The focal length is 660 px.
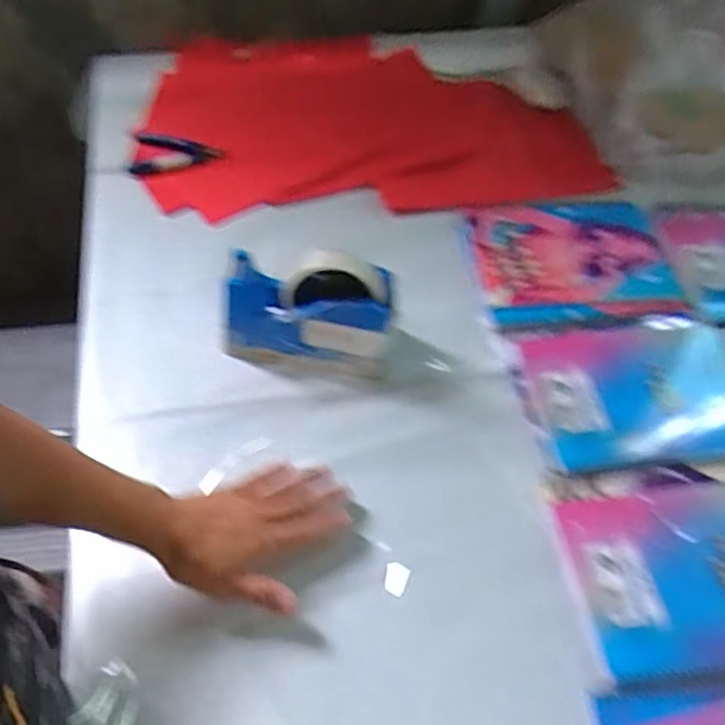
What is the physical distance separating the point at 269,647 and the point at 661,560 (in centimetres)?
31.5

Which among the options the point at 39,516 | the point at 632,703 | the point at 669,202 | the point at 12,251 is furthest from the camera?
the point at 12,251

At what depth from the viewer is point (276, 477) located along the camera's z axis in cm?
53.0

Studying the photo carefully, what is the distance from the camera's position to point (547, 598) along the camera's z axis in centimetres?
50.3

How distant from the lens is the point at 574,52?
0.911 metres

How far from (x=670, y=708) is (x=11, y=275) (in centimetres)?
131.5

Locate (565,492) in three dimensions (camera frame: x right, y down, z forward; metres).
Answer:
(0.168, 0.113, 0.568)

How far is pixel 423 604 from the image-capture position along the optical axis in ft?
1.622

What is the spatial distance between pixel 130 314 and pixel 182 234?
13.9 centimetres

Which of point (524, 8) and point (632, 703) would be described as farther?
point (524, 8)

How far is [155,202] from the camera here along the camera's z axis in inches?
30.77

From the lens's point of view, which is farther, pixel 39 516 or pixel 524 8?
pixel 524 8

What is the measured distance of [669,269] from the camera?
0.746m

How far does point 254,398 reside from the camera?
24.13 inches

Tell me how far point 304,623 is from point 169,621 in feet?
0.334

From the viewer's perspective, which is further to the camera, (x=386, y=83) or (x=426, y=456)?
(x=386, y=83)

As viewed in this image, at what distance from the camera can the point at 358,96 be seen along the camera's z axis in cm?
95.1

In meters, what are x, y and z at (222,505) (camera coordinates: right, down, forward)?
(-0.107, 0.110, 0.486)

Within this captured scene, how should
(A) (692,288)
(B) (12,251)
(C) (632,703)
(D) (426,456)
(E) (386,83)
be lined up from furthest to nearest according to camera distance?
(B) (12,251), (E) (386,83), (A) (692,288), (D) (426,456), (C) (632,703)

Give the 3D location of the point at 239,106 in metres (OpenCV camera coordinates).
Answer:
(-0.165, -0.323, 0.909)

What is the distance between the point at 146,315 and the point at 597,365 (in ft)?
1.428

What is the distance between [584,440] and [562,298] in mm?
173

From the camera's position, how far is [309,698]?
441mm
